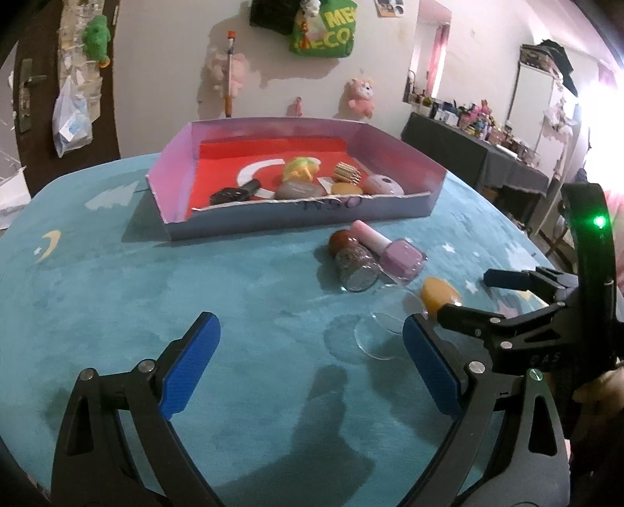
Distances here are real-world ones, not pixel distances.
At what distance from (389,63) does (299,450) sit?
5.489ft

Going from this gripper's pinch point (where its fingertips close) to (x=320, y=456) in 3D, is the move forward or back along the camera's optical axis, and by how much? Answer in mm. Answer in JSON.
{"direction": "back", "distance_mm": 39}

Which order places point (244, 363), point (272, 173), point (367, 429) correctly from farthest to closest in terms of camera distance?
1. point (272, 173)
2. point (244, 363)
3. point (367, 429)

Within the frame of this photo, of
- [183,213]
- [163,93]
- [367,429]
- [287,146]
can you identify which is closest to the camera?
[367,429]

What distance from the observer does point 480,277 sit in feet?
0.693

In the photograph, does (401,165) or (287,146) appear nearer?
(401,165)

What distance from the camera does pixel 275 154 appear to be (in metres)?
0.378

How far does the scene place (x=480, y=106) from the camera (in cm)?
137.5

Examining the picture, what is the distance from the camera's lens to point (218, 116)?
1.104 meters

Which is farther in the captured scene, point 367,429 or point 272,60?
point 272,60

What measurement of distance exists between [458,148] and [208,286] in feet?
4.458

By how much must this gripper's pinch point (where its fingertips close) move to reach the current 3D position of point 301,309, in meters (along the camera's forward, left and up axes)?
(0.036, 0.006, -0.008)

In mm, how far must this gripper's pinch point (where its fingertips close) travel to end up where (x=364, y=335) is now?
52

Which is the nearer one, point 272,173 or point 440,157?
point 272,173

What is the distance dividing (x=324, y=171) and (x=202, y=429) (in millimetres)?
346

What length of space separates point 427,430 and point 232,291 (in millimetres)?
166

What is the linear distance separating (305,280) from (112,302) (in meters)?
0.163

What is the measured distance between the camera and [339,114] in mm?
1274

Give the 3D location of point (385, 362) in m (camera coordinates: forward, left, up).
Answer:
(0.140, -0.050, -0.074)

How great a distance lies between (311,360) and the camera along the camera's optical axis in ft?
0.452

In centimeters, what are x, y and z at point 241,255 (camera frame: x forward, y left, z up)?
(20.0, 5.8, -0.6)

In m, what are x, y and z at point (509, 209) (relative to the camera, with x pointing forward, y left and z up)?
(1.589, -1.799, 0.354)

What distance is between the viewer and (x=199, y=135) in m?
0.327

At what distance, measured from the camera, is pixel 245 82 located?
1.011m

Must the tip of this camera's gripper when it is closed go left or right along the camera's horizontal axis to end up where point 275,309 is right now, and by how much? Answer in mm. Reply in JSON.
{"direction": "left", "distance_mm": 24}

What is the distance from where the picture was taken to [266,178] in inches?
12.52

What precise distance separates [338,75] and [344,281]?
1380 millimetres
